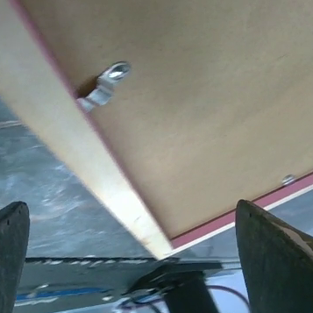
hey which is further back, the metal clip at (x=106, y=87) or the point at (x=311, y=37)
the point at (x=311, y=37)
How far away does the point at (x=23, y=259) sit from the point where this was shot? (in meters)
0.132 meters
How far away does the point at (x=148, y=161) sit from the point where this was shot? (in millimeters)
190 millimeters
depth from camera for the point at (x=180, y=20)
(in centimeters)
12.0 centimeters
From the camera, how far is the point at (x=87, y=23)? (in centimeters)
10.6 centimeters
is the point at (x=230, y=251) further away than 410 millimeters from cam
yes
